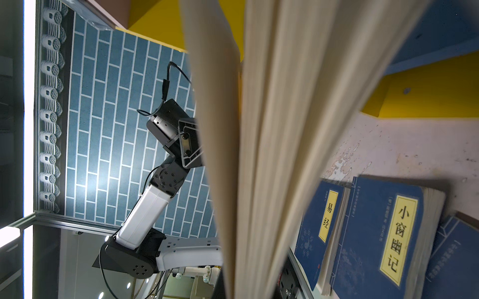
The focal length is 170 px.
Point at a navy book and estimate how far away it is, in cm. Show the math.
Location: (320, 216)
Edges: (304, 270), (330, 183)
Size in pixels = √((330 − 304)² + (270 − 183)²) = 91 px
Actual size ≈ 18.3 cm
Distance from the camera = focal length × actual size / size in pixels = 170 × 18.3 / 91 = 34.2 cm
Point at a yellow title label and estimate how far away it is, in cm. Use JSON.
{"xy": [403, 216], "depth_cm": 20.0}
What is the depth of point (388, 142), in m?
0.262
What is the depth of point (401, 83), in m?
0.252
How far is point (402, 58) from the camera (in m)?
0.119
